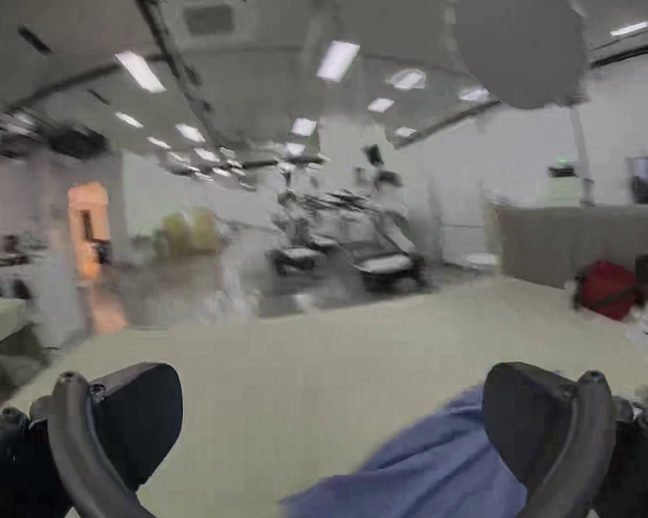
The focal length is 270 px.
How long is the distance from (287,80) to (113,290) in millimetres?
6705

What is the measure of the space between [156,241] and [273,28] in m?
6.102

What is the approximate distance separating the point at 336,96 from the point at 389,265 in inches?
198.69

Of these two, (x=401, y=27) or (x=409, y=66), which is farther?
(x=409, y=66)

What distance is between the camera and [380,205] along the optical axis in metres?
2.587

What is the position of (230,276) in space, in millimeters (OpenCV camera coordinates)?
(-1781, 345, 4910)

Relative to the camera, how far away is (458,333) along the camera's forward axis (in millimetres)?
784

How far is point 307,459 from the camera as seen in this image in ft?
1.256

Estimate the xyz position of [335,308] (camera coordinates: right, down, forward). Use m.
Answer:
(0.111, 0.501, 2.665)

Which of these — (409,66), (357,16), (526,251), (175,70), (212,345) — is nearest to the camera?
(212,345)

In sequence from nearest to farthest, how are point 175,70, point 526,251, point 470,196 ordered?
point 526,251 < point 470,196 < point 175,70

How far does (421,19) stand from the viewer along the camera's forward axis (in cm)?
388.9

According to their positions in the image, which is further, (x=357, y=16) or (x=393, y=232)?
(x=357, y=16)

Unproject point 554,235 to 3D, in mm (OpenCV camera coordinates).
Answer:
(983, -78, 859)

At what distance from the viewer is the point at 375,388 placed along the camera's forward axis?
22.87 inches

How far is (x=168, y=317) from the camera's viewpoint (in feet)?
9.069

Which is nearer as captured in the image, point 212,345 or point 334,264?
point 212,345

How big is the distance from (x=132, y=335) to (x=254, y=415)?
0.799m

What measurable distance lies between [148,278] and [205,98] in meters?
5.414

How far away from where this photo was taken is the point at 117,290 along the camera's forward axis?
13.530 feet

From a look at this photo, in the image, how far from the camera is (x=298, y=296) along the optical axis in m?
3.243

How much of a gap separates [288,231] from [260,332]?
10.070 feet

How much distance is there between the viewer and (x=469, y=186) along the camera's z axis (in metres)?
2.667
